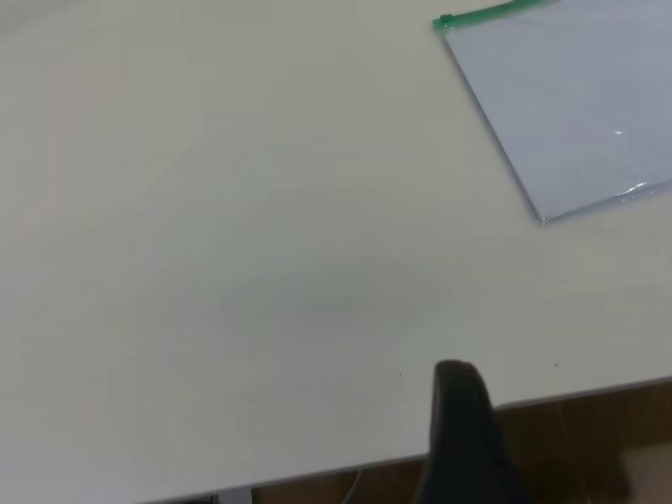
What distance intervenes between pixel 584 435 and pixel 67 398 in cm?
109.7

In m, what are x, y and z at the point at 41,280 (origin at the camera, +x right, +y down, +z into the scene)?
(-0.242, 0.017, 0.521)

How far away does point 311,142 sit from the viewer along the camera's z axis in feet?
1.878

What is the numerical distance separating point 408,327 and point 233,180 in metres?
0.199

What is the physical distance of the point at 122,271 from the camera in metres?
0.523

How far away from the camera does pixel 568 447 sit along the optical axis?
1.289 meters

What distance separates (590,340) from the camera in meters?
0.487

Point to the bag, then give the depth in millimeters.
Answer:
(578, 116), 573 millimeters

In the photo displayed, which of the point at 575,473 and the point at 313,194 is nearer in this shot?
the point at 313,194

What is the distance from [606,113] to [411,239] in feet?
0.703

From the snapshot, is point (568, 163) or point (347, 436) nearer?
point (347, 436)

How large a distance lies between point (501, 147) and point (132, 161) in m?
0.323

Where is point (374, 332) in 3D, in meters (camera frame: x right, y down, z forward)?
(0.024, 0.056, 0.495)

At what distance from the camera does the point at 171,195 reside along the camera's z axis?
1.812 feet

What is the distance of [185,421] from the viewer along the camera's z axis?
470 millimetres

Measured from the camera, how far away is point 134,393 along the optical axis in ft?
1.575

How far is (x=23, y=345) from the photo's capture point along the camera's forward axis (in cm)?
49.8
